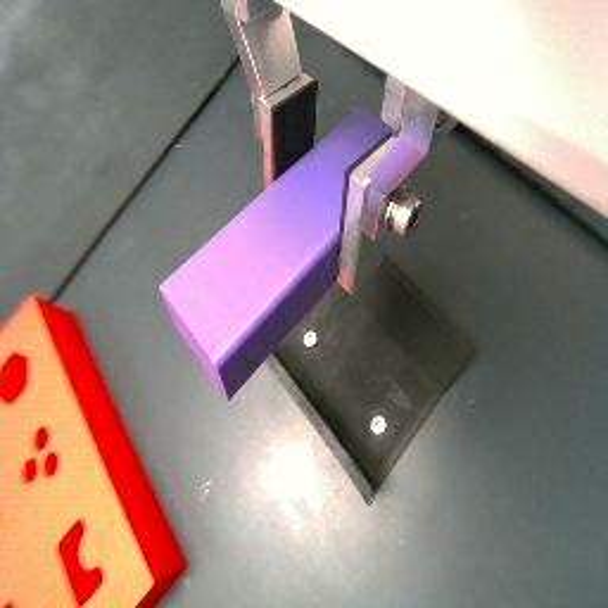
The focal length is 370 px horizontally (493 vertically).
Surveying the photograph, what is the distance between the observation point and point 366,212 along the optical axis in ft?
0.42

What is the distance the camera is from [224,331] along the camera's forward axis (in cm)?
13.0

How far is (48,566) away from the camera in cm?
28.1

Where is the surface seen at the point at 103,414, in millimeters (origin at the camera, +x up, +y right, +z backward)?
(-72, -172, -329)

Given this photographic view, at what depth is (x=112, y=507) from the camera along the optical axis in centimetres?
27.9

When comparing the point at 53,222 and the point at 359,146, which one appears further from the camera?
the point at 53,222

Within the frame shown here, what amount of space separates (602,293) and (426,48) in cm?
29.7

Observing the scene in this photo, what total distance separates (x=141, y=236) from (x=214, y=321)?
0.30 metres

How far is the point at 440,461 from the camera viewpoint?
0.28 m

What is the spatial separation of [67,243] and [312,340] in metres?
0.27

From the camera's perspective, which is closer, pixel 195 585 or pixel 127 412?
pixel 195 585

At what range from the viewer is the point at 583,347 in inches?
10.77

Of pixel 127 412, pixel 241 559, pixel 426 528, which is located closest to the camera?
pixel 426 528

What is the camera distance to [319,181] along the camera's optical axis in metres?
0.16

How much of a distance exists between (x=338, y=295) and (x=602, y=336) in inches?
7.76

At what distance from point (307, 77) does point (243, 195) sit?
0.737ft

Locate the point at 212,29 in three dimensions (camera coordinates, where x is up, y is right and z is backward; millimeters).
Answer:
(216, -88, -384)

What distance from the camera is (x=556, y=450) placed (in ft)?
0.86

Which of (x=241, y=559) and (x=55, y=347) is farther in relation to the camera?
(x=55, y=347)

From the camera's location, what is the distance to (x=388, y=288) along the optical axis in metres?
0.29

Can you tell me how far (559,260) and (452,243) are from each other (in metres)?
0.08

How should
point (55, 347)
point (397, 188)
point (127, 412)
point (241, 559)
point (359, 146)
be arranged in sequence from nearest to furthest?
point (397, 188), point (359, 146), point (241, 559), point (55, 347), point (127, 412)

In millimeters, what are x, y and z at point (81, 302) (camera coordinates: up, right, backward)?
(3, -226, -388)
